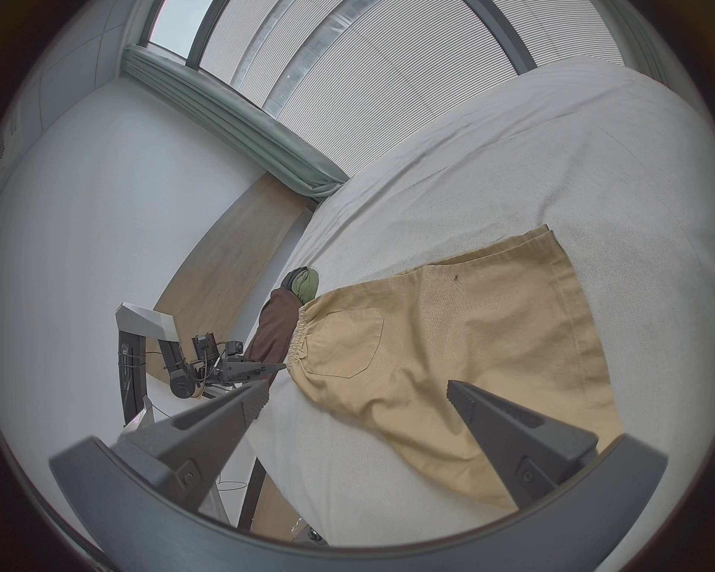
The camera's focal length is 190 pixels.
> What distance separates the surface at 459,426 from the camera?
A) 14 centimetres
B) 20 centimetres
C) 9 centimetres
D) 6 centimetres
A
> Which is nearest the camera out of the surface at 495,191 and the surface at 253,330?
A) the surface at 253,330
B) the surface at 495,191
B
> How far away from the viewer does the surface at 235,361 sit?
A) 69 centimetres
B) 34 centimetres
B
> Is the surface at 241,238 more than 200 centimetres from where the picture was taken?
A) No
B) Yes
A
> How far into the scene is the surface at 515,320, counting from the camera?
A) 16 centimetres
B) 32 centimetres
A
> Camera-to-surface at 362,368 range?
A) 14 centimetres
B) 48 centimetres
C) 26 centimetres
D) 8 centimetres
C
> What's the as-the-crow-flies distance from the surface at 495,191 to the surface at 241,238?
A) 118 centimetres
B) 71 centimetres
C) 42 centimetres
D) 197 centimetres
A
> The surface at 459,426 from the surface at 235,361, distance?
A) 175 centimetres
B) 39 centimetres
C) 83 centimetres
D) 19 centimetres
B
